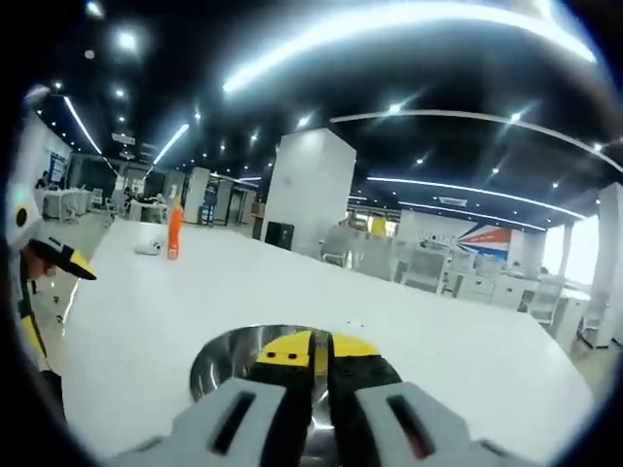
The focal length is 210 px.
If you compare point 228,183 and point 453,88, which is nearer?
point 453,88

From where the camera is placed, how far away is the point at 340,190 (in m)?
3.58

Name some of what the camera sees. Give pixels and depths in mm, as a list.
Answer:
- stainless steel bowl [229,362]: 162 mm

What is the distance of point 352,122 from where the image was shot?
3083 millimetres

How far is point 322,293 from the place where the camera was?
678mm

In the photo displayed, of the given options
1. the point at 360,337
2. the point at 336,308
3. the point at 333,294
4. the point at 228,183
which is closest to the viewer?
the point at 360,337

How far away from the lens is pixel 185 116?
3057 millimetres

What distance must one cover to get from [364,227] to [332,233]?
16.34 inches

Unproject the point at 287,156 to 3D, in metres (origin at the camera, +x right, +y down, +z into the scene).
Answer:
(-0.578, -1.367, 3.393)

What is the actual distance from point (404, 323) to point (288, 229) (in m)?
2.60

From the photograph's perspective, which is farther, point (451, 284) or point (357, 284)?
point (451, 284)

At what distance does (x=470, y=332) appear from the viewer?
440mm

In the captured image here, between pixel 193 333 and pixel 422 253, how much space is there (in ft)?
7.21

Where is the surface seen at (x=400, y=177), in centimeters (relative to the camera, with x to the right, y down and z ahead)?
(204.8, -145.2, 486.4)

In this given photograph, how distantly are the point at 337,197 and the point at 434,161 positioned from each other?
226.2 cm

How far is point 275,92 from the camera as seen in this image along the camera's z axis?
252.5 centimetres

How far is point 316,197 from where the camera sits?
312.7 cm

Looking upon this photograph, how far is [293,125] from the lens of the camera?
3.44 m
